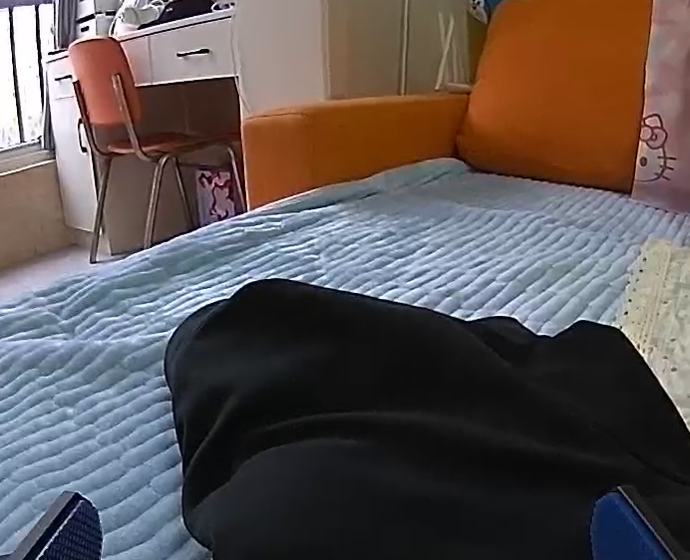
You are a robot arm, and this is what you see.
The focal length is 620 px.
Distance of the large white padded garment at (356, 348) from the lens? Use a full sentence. I don't see any large white padded garment in this image.
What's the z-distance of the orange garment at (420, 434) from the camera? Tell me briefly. The camera can't see the orange garment from here.
Any blue quilt in view? Answer yes or no. Yes
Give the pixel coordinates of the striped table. I can't spot any striped table.
Give a pixel on a black garment, and its distance along the optical axis in inches. (416, 535), 8.7 inches
Where along the depth axis is the spot at pixel (433, 334), counting from the camera? Use a full sentence. The spot at pixel (433, 334) has a depth from the camera of 13.7 inches.
